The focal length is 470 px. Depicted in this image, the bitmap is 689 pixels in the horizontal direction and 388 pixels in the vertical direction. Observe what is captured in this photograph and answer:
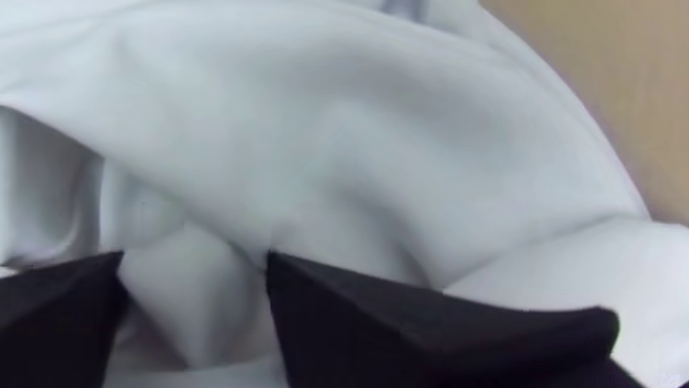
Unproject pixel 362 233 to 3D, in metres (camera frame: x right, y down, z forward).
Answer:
(0.006, 0.013, 0.157)

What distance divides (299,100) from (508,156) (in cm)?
7.9

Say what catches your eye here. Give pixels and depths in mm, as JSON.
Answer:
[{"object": "t-shirt", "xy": [214, 66], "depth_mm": 127}]

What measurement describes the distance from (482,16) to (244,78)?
0.340 feet

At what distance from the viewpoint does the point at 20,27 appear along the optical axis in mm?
123

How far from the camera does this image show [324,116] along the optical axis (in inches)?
5.65

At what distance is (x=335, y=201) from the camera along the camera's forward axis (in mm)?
152

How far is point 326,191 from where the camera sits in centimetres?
15.0

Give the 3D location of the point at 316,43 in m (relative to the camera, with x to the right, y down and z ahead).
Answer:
(-0.007, -0.044, 0.132)

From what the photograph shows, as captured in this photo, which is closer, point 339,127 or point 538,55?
point 339,127

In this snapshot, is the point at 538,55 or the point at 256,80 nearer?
the point at 256,80

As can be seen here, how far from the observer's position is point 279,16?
12.7 cm

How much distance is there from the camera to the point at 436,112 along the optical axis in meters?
0.151

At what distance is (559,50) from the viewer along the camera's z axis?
209 mm

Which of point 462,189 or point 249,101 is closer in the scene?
point 249,101

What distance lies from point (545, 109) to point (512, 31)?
0.180ft

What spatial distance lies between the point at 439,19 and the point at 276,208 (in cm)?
9.0

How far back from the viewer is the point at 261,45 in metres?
0.129
